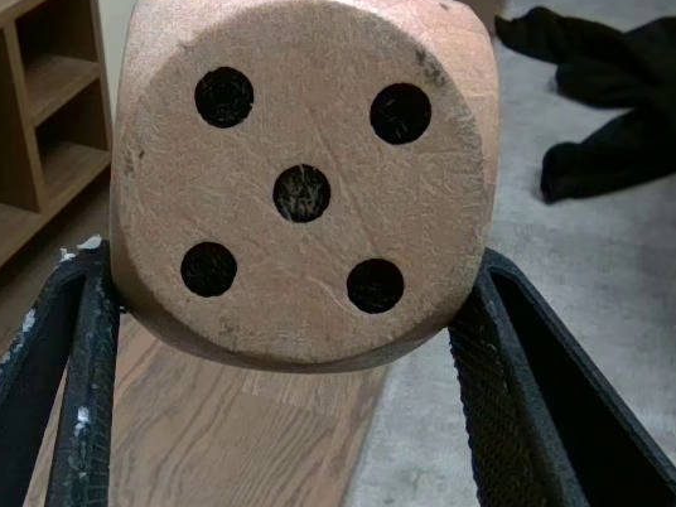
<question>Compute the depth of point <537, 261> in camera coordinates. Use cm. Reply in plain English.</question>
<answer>In this image, the depth of point <537, 261> is roughly 124.1 centimeters.</answer>
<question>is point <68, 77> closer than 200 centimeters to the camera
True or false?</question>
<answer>true</answer>
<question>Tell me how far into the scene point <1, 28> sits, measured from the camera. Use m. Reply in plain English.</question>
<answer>From the viewpoint of this photo, point <1, 28> is 0.900 meters away.</answer>
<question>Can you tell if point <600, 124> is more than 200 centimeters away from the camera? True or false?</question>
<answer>false</answer>
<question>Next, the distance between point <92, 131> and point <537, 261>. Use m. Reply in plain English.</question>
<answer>The estimated distance from point <537, 261> to point <92, 131> is 0.672 meters.</answer>
